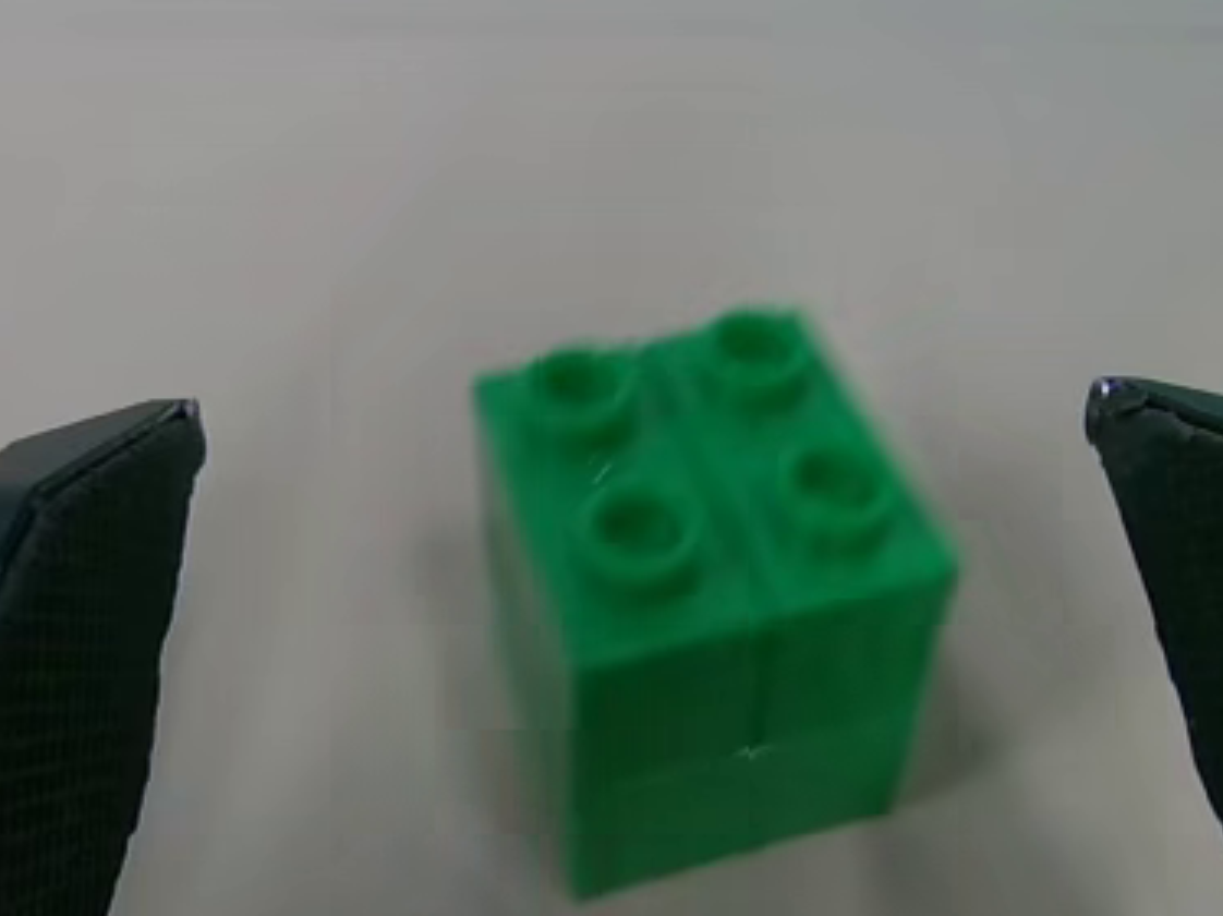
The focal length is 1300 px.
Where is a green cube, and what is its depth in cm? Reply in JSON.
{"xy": [714, 583], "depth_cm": 10.1}
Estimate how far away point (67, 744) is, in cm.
7.3
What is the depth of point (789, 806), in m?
0.12
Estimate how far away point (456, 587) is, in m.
0.14
